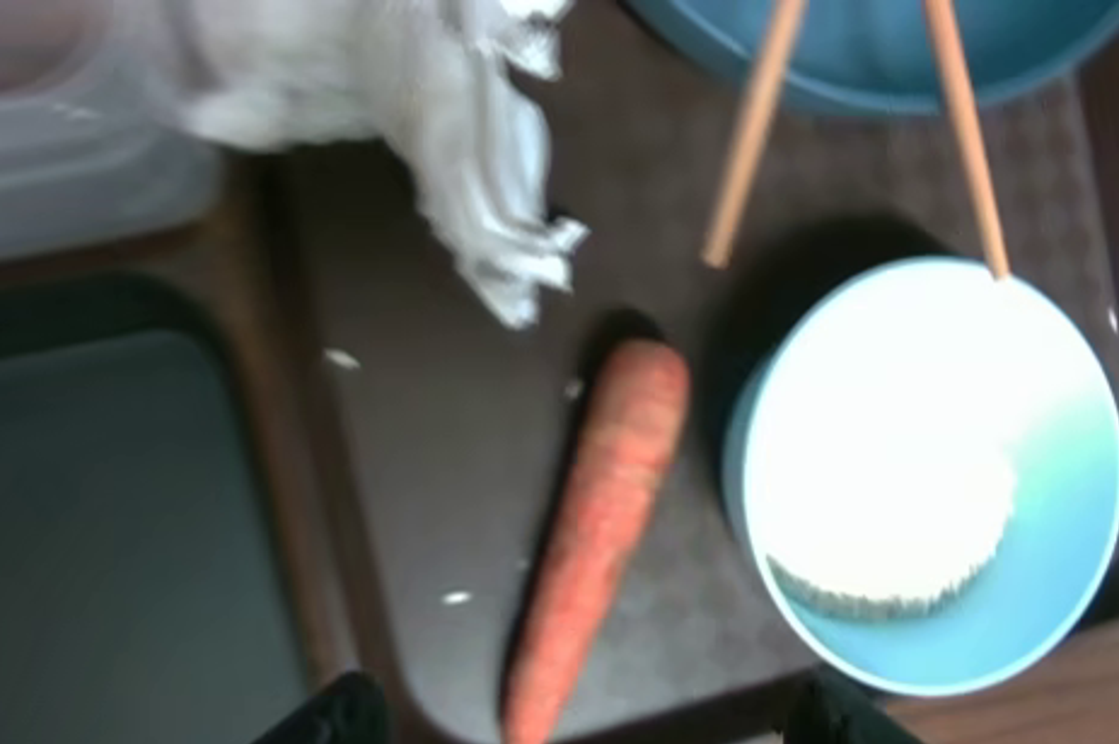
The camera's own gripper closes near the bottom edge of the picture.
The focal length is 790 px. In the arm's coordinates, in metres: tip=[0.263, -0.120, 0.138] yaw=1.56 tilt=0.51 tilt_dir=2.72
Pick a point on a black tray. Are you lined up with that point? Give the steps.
Black tray: pixel (445, 421)
Where the gripper would land: (472, 553)
Gap right in the image ≈ -0.008 m
Gap up in the image ≈ 0.040 m
Image right, in the arm's axes = (cos(yaw), sin(yaw)) = (cos(1.56), sin(1.56)) = (0.011, 1.000)
Image up, in the arm's axes = (-sin(yaw), cos(yaw)) = (-1.000, 0.011)
Move = gap right × image right + gap up × image up = -0.008 × (0.011, 1.000) + 0.040 × (-1.000, 0.011) = (-0.040, -0.008) m
Goal = tip + move = (0.263, -0.120) + (-0.040, -0.008) = (0.223, -0.128) m
Distance to move = √((-0.040)² + (-0.008)²) = 0.041 m
Lined up (within 0.02 m)? 0.041 ≥ 0.02, so no
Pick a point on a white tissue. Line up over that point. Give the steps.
White tissue: pixel (339, 68)
Where the gripper would land: (472, 553)
Gap right in the image ≈ -0.038 m
Gap up in the image ≈ 0.127 m
Image right, in the arm's axes = (cos(yaw), sin(yaw)) = (cos(1.56), sin(1.56)) = (0.011, 1.000)
Image up, in the arm's axes = (-sin(yaw), cos(yaw)) = (-1.000, 0.011)
Move = gap right × image right + gap up × image up = -0.038 × (0.011, 1.000) + 0.127 × (-1.000, 0.011) = (-0.127, -0.037) m
Goal = tip + move = (0.263, -0.120) + (-0.127, -0.037) = (0.136, -0.157) m
Distance to move = √((-0.127)² + (-0.037)²) = 0.132 m
Lined up already (within 0.02 m)? 0.132 ≥ 0.02, so no
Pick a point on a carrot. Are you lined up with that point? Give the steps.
Carrot: pixel (629, 436)
Where the gripper would land: (472, 553)
Gap right in the image ≈ 0.040 m
Gap up in the image ≈ 0.035 m
Image right, in the arm's axes = (cos(yaw), sin(yaw)) = (cos(1.56), sin(1.56)) = (0.011, 1.000)
Image up, in the arm's axes = (-sin(yaw), cos(yaw)) = (-1.000, 0.011)
Move = gap right × image right + gap up × image up = 0.040 × (0.011, 1.000) + 0.035 × (-1.000, 0.011) = (-0.035, 0.040) m
Goal = tip + move = (0.263, -0.120) + (-0.035, 0.040) = (0.228, -0.080) m
Distance to move = √((-0.035)² + 0.040²) = 0.053 m
Lined up (within 0.02 m)? 0.053 ≥ 0.02, so no
